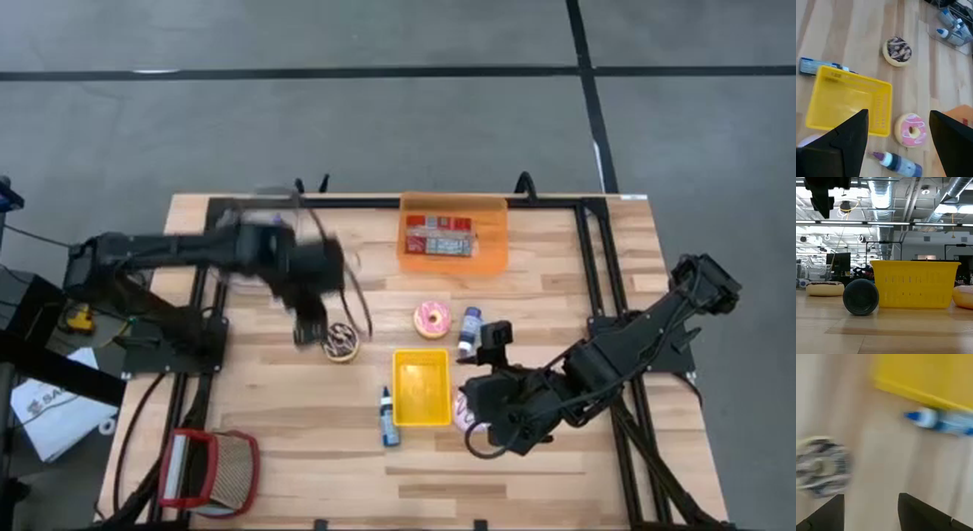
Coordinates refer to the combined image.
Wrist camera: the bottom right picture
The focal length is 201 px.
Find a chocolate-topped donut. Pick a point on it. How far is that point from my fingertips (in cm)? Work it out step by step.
Where the fingertips would meet: pixel (874, 502), depth ≈ 11.0 cm
Chocolate-topped donut: pixel (819, 466), depth ≈ 26.4 cm
Ahead = object depth - fingertip depth = 26.4 - 11.0 = 15.4 cm
Right of the fingertips ≈ -5.7 cm
Down from the fingertips ≈ -2.0 cm
Total distance = sqrt(ahead^2 + right^2 + down^2) = sqrt(15.4^2 + (-5.7)^2 + (-2.0)^2) = 16.5 cm
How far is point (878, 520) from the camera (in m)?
0.319
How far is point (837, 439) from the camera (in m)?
0.296
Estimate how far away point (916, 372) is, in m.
0.315
